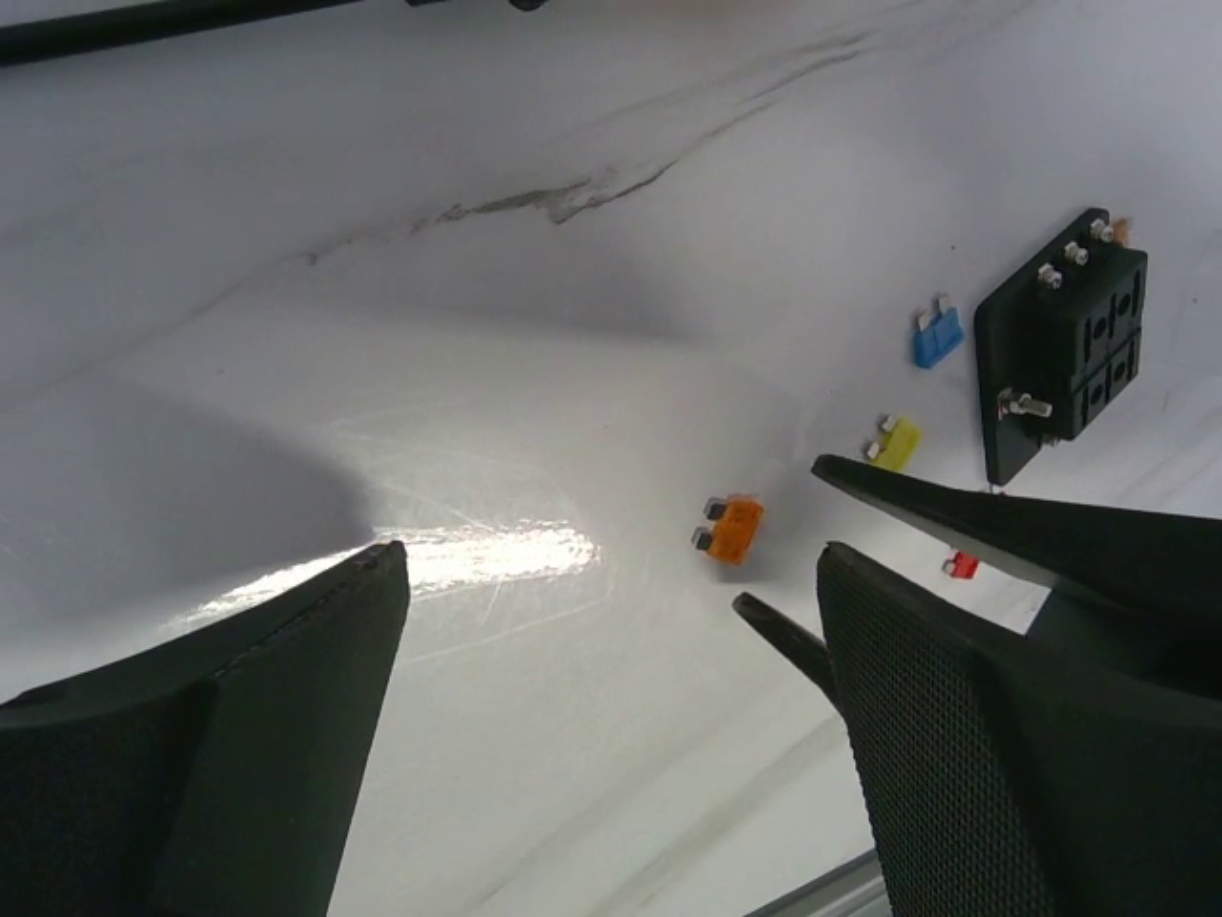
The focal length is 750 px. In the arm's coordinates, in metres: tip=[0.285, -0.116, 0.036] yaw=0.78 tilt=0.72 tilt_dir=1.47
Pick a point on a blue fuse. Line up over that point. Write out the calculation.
Blue fuse: pixel (940, 333)
Spot straight below the gripper: (512, 494)
Gap right in the picture ≈ 0.150 m
Gap up in the picture ≈ 0.015 m
Picture right, in the arm's axes = (cos(yaw), sin(yaw)) = (cos(0.78), sin(0.78)) = (0.711, 0.703)
Picture up, in the arm's axes = (-sin(yaw), cos(yaw)) = (-0.703, 0.711)
Move = gap right · picture right + gap up · picture up = 0.150 · (0.711, 0.703) + 0.015 · (-0.703, 0.711) = (0.096, 0.116) m
Target = tip + move = (0.285, -0.116) + (0.096, 0.116) = (0.381, 0.000) m
Length of the move = √(0.096² + 0.116²) = 0.151 m
Lined up to begin with (within 0.02 m)? 0.151 ≥ 0.02, so no
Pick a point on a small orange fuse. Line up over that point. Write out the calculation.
Small orange fuse: pixel (736, 516)
Spot straight below the gripper: (512, 494)
Gap right in the picture ≈ 0.069 m
Gap up in the picture ≈ -0.027 m
Picture right, in the arm's axes = (cos(yaw), sin(yaw)) = (cos(0.78), sin(0.78)) = (0.711, 0.703)
Picture up, in the arm's axes = (-sin(yaw), cos(yaw)) = (-0.703, 0.711)
Move = gap right · picture right + gap up · picture up = 0.069 · (0.711, 0.703) + (-0.027) · (-0.703, 0.711) = (0.068, 0.029) m
Target = tip + move = (0.285, -0.116) + (0.068, 0.029) = (0.353, -0.087) m
Length of the move = √(0.068² + 0.029²) = 0.074 m
Lined up to begin with (within 0.02 m)? 0.074 ≥ 0.02, so no
